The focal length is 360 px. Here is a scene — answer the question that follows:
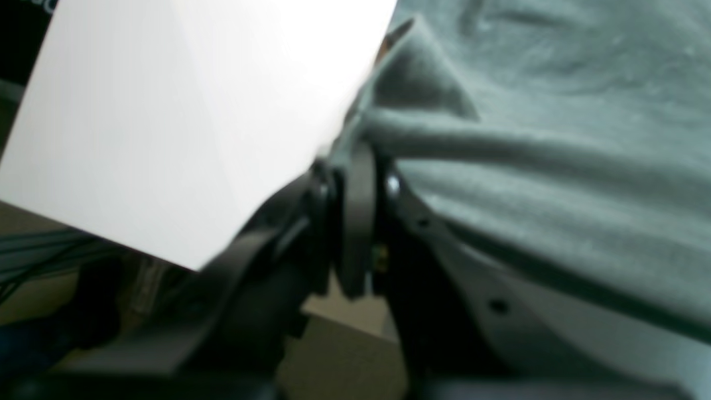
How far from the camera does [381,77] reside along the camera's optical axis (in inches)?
7.51

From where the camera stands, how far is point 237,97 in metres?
0.201

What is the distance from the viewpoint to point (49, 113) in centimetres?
20.5

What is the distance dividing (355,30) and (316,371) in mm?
824

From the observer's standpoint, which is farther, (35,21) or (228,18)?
(35,21)

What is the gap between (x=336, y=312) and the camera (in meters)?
0.196

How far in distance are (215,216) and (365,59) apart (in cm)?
12.1

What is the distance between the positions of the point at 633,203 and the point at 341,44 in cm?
17.6

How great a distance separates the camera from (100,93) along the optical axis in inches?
8.06

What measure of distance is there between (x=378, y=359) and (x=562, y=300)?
72.9 cm

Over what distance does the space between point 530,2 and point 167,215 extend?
233mm

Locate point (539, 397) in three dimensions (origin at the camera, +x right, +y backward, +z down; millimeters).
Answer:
(20, -40, 21)

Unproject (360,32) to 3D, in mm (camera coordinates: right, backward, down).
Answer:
(3, -200, -94)

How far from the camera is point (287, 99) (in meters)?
0.200

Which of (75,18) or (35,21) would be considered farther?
(35,21)

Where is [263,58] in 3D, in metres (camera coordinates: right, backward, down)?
(-0.053, -0.202, -0.081)

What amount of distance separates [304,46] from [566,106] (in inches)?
5.83

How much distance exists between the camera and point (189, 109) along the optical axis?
202 millimetres

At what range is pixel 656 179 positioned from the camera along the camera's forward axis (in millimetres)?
190

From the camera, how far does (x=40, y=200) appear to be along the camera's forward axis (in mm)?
202
